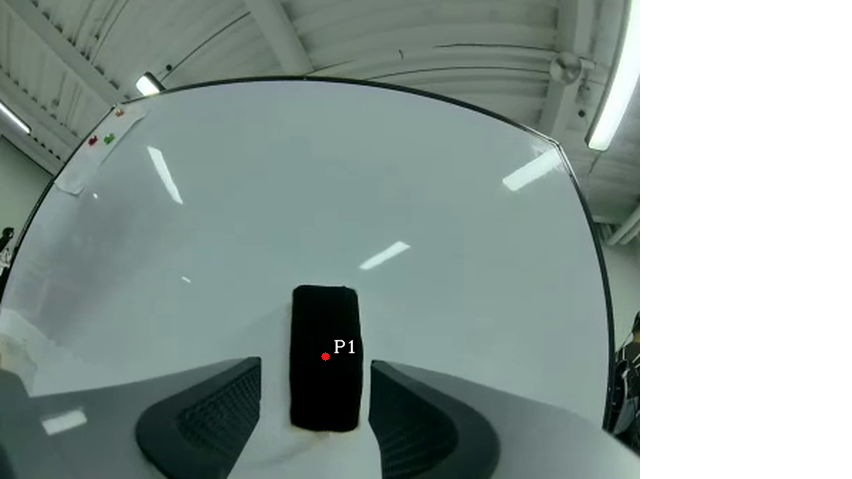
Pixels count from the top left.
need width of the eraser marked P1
2.2 inches

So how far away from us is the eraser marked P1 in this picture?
Its depth is about 6.2 inches.

